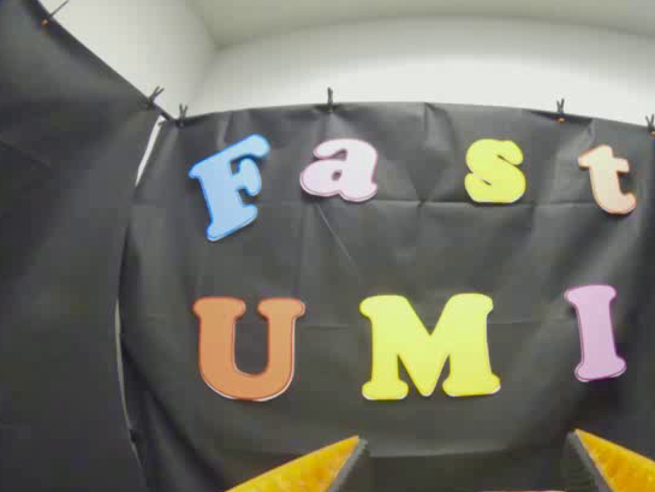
Which of the point at (535,330) and the point at (214,233) is at the greater distance from the camera? -> The point at (214,233).
How far is the point at (639,55) to the point at (349,164)? In centimetres, please. -> 200 cm.
Which is the more faraway one, the point at (379,82) or the point at (349,164)? -> The point at (379,82).
How distant is the point at (535,330) from the point at (539,408)? In centimetres, please. -> 25 cm.
How far off is the point at (596,335) from the point at (214,233)? In centimetres, please. -> 122 cm.
